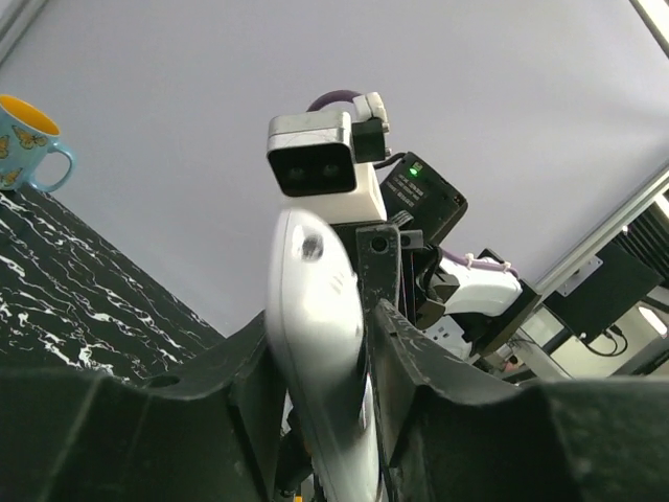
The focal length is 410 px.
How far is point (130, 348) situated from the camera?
0.553 m

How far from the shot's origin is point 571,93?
74.3cm

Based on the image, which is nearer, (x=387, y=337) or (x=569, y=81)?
(x=387, y=337)

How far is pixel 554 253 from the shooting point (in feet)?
2.697

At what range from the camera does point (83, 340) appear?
19.83 inches

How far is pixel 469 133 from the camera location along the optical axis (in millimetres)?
757

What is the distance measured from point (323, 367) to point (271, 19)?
753mm

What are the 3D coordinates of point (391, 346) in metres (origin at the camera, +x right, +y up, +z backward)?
(0.014, -0.023, -0.101)

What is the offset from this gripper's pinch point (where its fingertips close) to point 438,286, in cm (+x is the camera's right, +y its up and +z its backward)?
(9.1, -0.8, -20.7)

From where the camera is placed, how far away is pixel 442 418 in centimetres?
5.6

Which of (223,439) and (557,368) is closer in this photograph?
(223,439)

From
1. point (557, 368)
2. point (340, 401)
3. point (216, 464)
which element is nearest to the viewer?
point (216, 464)

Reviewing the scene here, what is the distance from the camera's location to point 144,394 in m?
0.041

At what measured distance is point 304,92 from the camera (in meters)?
0.730

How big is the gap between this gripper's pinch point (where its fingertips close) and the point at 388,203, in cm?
15.6

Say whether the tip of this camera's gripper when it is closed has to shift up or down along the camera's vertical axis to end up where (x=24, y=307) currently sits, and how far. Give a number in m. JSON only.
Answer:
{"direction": "down", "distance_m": 0.043}

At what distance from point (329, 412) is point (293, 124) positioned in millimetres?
144

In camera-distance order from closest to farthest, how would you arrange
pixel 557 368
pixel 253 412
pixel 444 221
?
pixel 253 412 → pixel 444 221 → pixel 557 368

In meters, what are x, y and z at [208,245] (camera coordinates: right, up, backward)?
(-0.246, 0.018, -0.787)

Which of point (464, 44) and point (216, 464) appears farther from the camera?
point (464, 44)

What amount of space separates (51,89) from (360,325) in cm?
85.4

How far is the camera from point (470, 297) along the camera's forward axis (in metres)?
0.442

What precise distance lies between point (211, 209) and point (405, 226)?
1.862 feet

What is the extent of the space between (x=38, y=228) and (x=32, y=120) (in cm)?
16.4

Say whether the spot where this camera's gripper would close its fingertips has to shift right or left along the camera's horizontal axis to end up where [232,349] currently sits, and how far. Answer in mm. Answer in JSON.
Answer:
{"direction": "left", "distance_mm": 22}

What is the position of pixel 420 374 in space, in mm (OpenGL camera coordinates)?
(17, -24, -80)

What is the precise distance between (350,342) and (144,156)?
76.3 cm
